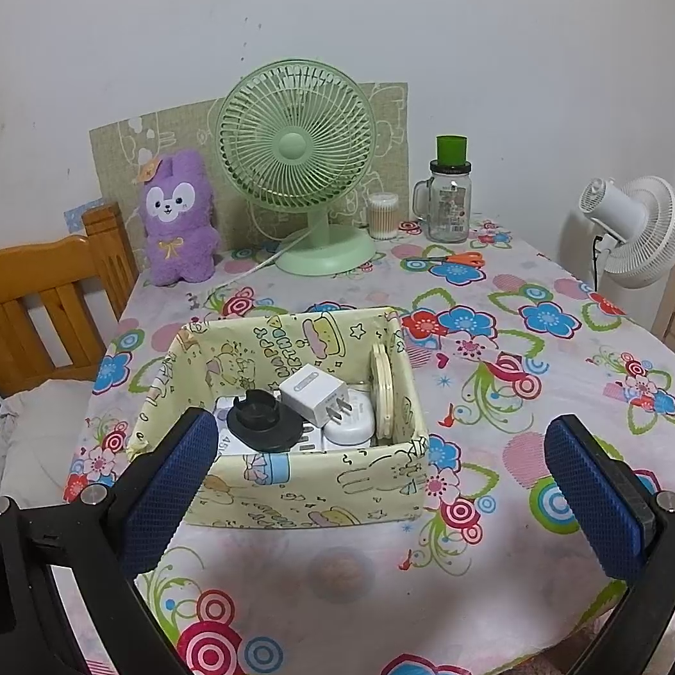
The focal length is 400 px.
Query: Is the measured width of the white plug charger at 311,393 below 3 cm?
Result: nope
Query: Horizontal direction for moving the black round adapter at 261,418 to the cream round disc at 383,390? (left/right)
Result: right
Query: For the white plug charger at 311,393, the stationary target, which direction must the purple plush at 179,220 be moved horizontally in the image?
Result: right
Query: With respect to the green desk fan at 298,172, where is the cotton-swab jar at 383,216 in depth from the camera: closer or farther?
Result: farther
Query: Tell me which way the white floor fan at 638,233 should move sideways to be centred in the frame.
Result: left
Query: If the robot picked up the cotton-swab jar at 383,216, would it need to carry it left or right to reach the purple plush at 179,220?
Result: left
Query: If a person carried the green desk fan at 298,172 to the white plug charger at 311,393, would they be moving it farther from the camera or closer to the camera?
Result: closer
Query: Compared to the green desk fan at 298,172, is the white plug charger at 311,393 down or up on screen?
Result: down
